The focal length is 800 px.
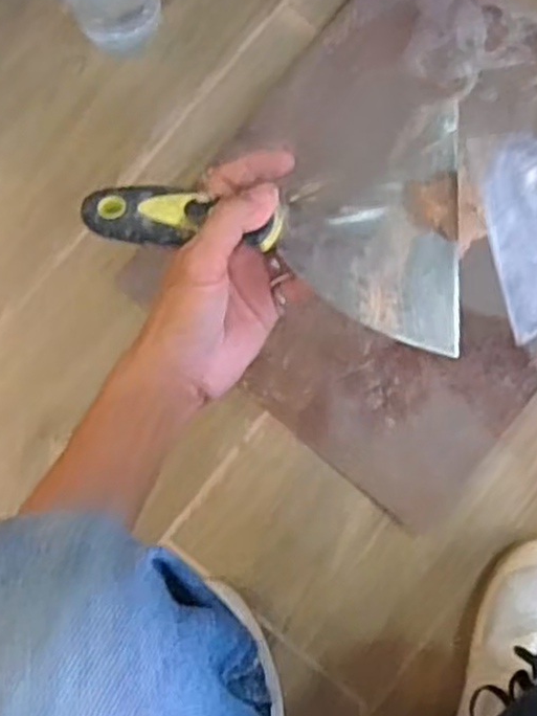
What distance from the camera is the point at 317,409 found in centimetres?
61.7

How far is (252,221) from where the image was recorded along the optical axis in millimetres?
427

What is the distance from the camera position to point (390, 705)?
23.33 inches

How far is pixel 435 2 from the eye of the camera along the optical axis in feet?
2.138

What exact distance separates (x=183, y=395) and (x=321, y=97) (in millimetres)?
317

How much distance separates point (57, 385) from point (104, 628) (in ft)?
1.464

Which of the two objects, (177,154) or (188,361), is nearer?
(188,361)

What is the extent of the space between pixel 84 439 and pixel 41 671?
0.737ft

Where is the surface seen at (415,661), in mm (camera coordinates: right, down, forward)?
(111, 230, 596)

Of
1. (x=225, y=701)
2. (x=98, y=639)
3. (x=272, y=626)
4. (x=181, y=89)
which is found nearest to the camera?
(x=98, y=639)

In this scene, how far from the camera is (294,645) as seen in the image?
0.595 meters

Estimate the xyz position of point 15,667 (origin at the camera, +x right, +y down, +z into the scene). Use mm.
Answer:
(-62, 76, 197)

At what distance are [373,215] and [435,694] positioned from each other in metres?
0.374

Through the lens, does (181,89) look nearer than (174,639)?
No

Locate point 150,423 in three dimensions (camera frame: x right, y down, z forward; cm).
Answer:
(-6.3, 3.5, 43.0)

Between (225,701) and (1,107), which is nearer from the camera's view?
(225,701)

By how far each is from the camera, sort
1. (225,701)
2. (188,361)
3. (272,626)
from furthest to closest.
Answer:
(272,626) → (188,361) → (225,701)

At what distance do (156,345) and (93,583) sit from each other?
0.737 feet

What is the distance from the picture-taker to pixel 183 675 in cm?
21.4

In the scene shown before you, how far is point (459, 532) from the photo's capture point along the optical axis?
602 mm

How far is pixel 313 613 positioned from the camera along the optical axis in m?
0.599

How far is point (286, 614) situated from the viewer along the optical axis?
59.9 cm

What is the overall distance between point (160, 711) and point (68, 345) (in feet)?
1.503
